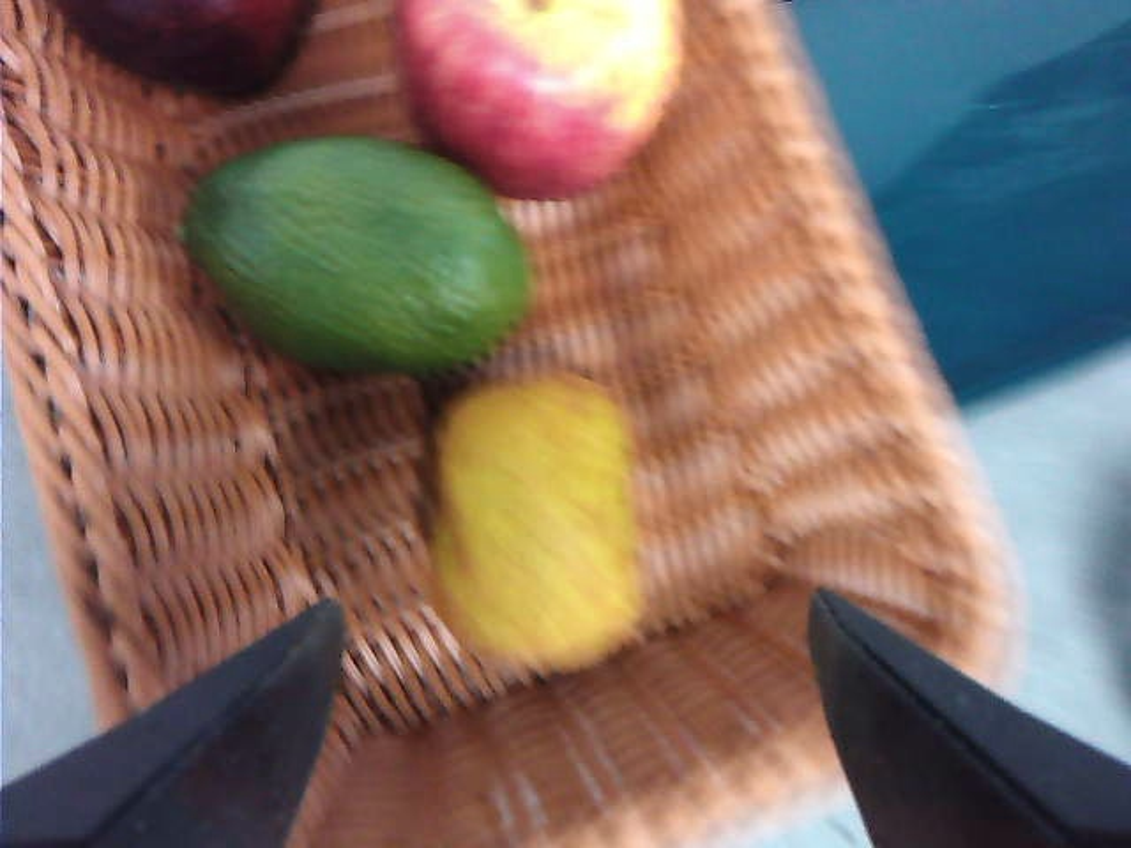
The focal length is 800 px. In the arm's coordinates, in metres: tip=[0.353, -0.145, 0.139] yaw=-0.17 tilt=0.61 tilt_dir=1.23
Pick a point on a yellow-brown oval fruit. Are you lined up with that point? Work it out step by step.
Yellow-brown oval fruit: pixel (534, 520)
Where the gripper would land if lowered straight down: (552, 620)
Offset right in the picture: about -0.004 m
Offset up in the picture: about 0.023 m
Picture right, in the arm's axes = (cos(yaw), sin(yaw)) = (cos(-0.17), sin(-0.17)) = (0.986, -0.169)
Picture up, in the arm's axes = (-sin(yaw), cos(yaw)) = (0.169, 0.986)
Move = offset right * picture right + offset up * picture up = -0.004 * (0.986, -0.169) + 0.023 * (0.169, 0.986) = (0.000, 0.023) m
New position = tip + move = (0.353, -0.145) + (0.000, 0.023) = (0.353, -0.122) m
Length of the move = sqrt(0.000^2 + 0.023^2) = 0.023 m
Lined up (within 0.02 m)? 0.023 >= 0.02, so no
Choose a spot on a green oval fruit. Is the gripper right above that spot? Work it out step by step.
Green oval fruit: pixel (357, 253)
Where the gripper would land if lowered straight down: (552, 620)
Offset right in the picture: about -0.046 m
Offset up in the picture: about 0.082 m
Picture right, in the arm's axes = (cos(yaw), sin(yaw)) = (cos(-0.17), sin(-0.17)) = (0.986, -0.169)
Picture up, in the arm's axes = (-sin(yaw), cos(yaw)) = (0.169, 0.986)
Move = offset right * picture right + offset up * picture up = -0.046 * (0.986, -0.169) + 0.082 * (0.169, 0.986) = (-0.031, 0.089) m
New position = tip + move = (0.353, -0.145) + (-0.031, 0.089) = (0.322, -0.056) m
Length of the move = sqrt((-0.031)^2 + 0.089^2) = 0.094 m
Lined up (within 0.02 m)? 0.094 >= 0.02, so no
